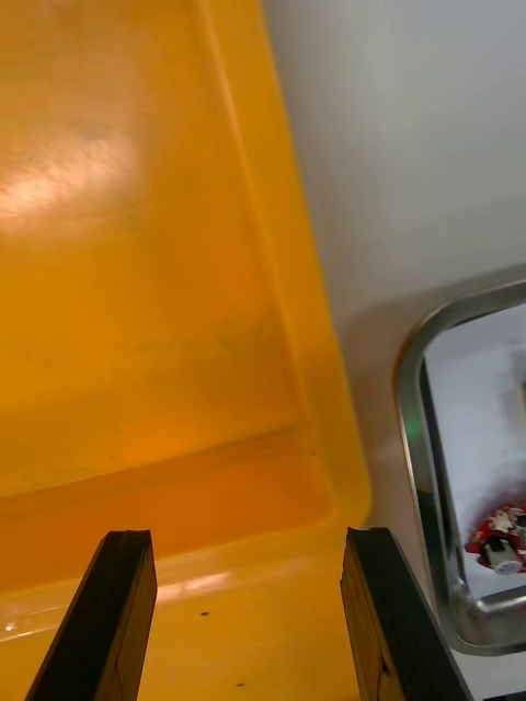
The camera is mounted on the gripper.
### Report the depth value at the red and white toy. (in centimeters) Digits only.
26.4

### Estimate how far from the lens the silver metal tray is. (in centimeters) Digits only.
28.7

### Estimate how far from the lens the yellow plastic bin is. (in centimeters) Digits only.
22.4

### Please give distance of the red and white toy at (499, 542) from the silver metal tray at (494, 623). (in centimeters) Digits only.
7.0

